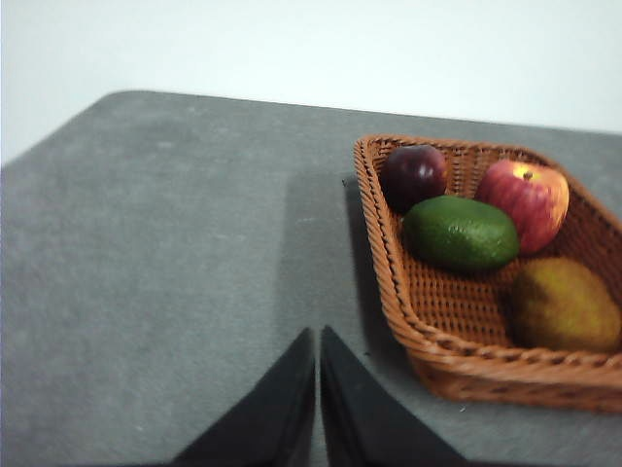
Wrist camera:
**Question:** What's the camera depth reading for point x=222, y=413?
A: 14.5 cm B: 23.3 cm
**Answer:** B

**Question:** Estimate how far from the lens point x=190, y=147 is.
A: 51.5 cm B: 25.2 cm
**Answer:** A

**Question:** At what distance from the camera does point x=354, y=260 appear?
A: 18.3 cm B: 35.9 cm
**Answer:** B

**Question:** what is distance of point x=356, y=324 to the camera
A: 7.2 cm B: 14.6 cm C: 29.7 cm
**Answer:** C

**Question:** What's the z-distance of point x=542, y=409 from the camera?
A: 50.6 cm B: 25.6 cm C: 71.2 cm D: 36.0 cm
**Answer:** B

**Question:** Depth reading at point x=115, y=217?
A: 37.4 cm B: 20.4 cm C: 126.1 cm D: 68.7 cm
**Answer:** A

